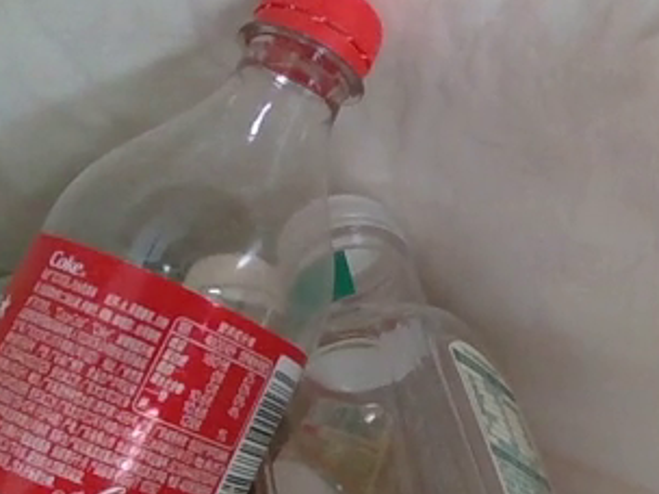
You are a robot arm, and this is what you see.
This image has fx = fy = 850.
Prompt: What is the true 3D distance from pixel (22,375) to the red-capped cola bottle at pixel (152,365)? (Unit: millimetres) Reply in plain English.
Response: approx 23 millimetres

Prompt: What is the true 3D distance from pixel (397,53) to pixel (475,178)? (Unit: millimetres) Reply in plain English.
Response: approx 39 millimetres

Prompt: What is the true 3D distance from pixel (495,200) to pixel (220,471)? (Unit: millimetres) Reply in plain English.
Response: approx 100 millimetres

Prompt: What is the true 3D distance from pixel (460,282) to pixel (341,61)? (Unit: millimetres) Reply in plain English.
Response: approx 84 millimetres

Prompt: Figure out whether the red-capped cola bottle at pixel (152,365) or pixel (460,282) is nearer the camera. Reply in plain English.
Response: The red-capped cola bottle at pixel (152,365) is the nearer one.

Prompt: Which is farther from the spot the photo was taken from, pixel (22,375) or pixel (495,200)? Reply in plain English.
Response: Pixel (495,200), by depth.

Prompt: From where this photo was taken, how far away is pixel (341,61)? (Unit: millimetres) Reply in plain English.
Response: That's 199 millimetres.

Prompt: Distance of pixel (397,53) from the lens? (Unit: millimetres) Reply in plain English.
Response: Depth: 208 millimetres.

